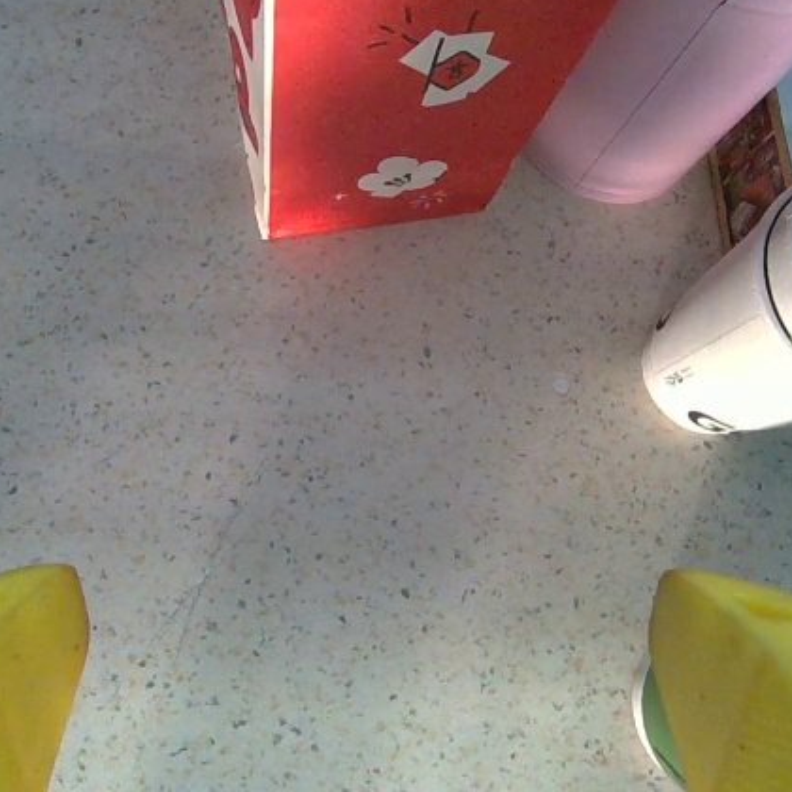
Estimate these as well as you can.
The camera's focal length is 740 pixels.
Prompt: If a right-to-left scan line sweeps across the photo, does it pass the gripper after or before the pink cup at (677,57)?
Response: After

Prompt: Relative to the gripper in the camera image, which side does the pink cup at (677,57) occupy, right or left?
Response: Right

